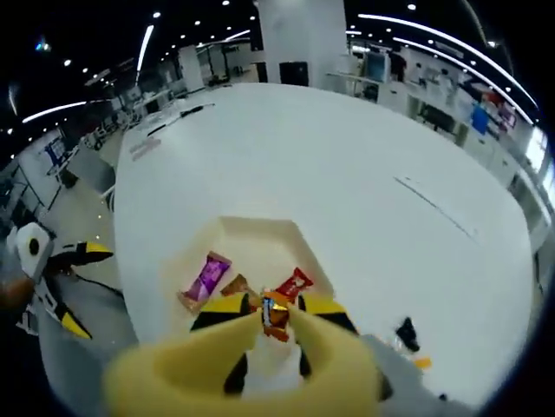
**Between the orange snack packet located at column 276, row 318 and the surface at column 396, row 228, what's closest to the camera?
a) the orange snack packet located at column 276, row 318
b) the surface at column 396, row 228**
a

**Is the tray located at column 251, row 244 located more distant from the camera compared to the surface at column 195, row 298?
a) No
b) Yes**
b

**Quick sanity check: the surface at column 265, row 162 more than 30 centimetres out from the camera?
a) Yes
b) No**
a

